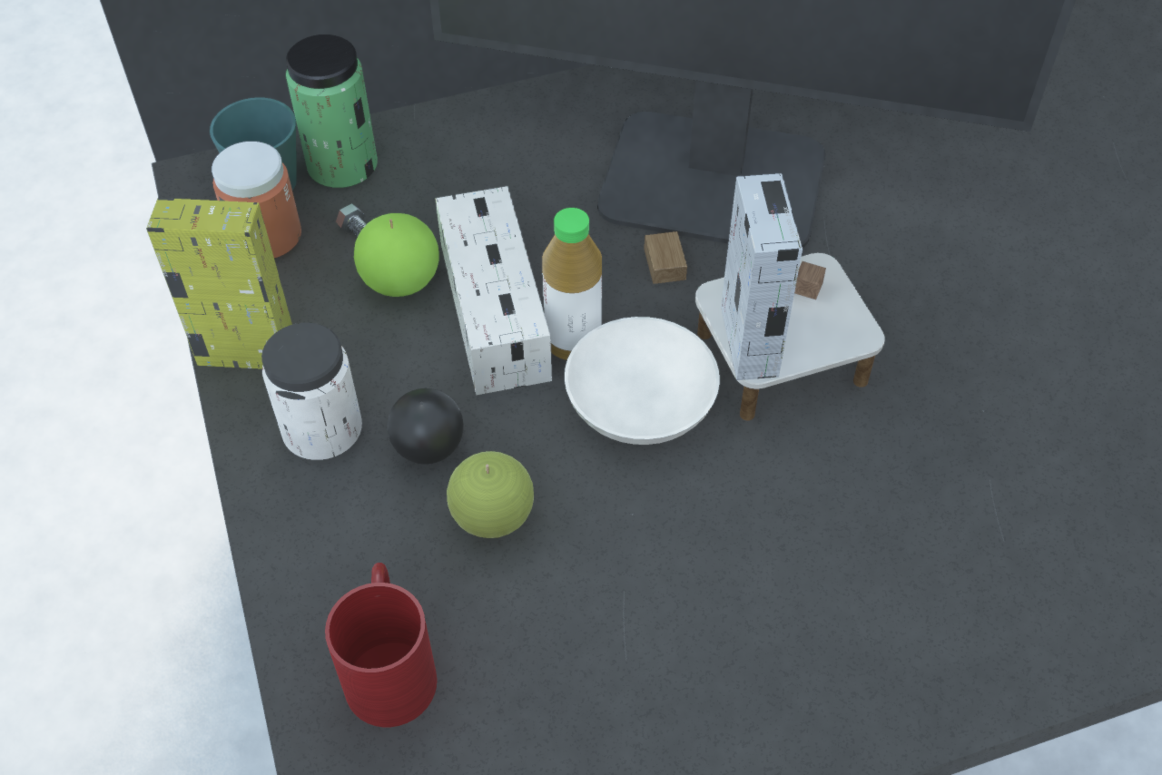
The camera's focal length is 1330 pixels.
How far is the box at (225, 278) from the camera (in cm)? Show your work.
Physical size ~ 9.6 cm
Opposite edges: (170, 294), (275, 265)
Size in pixels = sqrt((275 - 170)**2 + (294 - 265)**2) = 109 px
Depth = focal length * physical size / size in pixels = 1330 * 9.6 / 109 = 117.1 cm
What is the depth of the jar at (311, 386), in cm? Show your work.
Physical size ~ 12.6 cm
Opposite edges: (292, 325), (333, 457)
Size in pixels = sqrt((333 - 292)**2 + (457 - 325)**2) = 138 px
Depth = focal length * physical size / size in pixels = 1330 * 12.6 / 138 = 121.4 cm
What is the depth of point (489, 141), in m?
1.439
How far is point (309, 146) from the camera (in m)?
1.354
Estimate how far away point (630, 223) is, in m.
1.354
